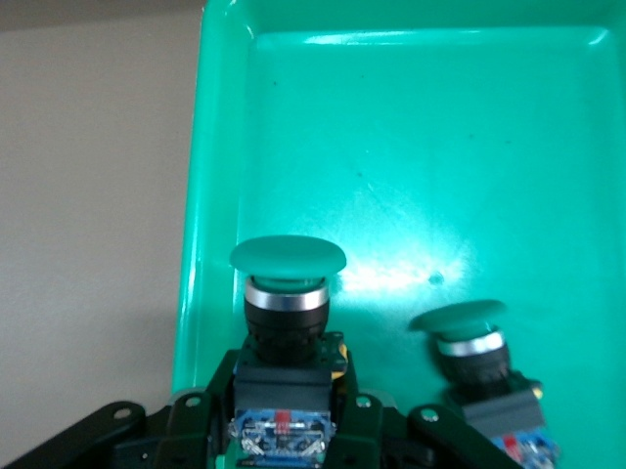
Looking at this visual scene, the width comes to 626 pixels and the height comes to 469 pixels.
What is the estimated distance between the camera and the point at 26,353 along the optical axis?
0.203m

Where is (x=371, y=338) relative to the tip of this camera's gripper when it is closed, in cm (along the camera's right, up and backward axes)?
(3.9, 0.7, -3.1)

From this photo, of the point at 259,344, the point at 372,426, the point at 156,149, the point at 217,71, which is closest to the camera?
the point at 372,426

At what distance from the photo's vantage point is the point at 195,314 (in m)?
0.179

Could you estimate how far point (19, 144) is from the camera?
22.6 cm

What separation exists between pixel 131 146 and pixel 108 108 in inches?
1.19

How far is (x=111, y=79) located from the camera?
0.231 m

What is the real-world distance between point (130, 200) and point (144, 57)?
9.2cm

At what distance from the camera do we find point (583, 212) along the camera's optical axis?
199 mm

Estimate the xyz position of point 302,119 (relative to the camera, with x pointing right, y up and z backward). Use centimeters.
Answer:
(-0.7, 6.7, -21.8)

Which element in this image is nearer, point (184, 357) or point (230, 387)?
point (230, 387)

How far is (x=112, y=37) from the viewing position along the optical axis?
23.6cm

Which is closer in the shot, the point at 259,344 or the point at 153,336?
the point at 259,344

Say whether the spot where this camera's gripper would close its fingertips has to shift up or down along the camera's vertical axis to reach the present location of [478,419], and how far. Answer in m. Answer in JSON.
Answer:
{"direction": "down", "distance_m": 0.019}

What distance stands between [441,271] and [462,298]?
0.017 metres

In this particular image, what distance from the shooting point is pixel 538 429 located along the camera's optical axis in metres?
0.158

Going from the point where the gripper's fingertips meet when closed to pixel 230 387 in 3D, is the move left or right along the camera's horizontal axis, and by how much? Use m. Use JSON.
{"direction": "left", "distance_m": 0.019}

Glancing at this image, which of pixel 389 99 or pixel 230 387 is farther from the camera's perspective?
pixel 389 99

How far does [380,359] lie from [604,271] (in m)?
0.125

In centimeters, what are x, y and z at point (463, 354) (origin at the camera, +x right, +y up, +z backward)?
(6.5, -5.2, -16.6)

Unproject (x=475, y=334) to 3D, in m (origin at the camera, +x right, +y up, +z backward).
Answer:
(0.071, -0.044, -0.167)

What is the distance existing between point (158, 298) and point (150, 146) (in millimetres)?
89

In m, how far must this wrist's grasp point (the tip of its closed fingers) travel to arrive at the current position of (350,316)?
0.048

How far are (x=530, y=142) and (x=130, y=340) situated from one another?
0.799ft

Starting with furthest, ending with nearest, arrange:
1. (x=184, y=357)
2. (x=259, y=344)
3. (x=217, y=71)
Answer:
(x=217, y=71)
(x=184, y=357)
(x=259, y=344)

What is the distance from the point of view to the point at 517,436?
15.8 cm

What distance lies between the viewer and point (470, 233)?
0.660 ft
